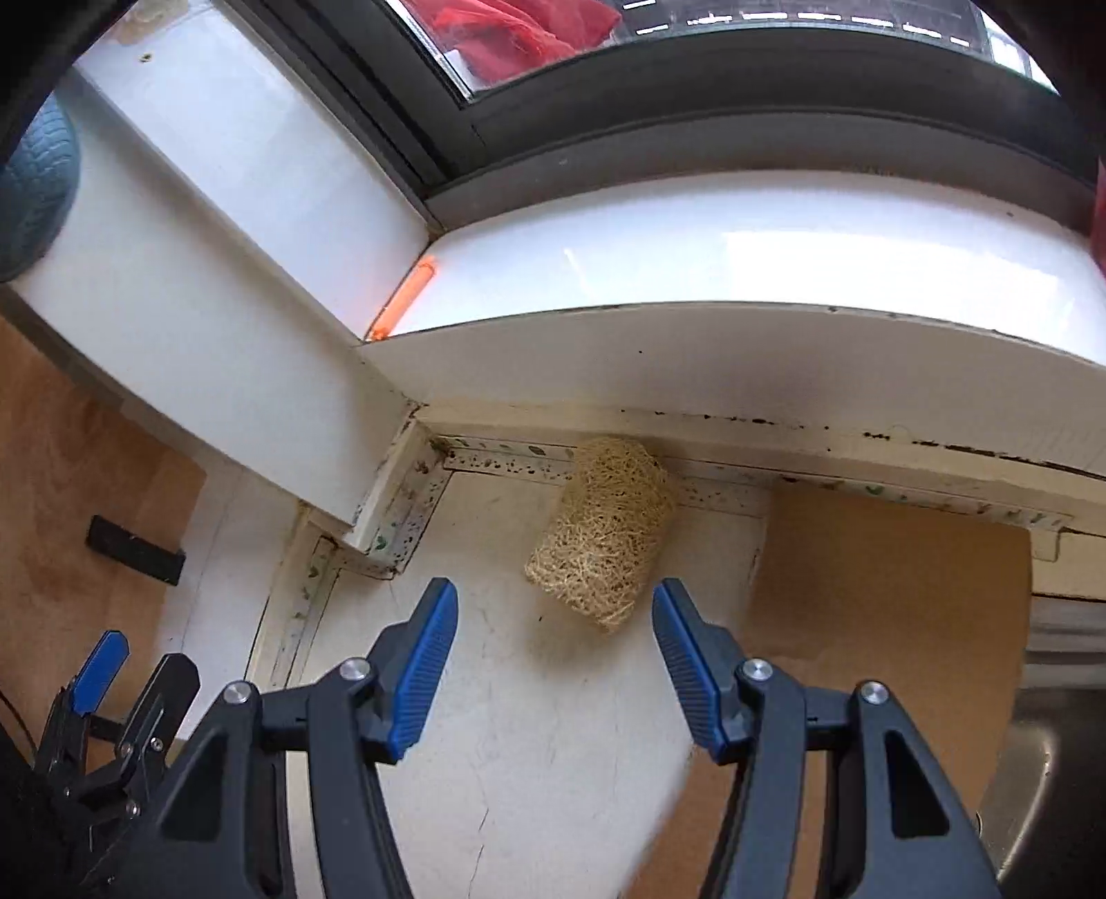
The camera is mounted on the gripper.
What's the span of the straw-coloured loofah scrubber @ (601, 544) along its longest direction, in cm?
8 cm
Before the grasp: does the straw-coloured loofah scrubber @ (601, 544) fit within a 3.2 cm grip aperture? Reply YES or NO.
NO
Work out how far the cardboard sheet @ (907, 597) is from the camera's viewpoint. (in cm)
14 cm
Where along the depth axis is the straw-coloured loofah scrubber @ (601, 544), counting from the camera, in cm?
19 cm
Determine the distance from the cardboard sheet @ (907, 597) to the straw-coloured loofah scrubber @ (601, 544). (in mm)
151 mm
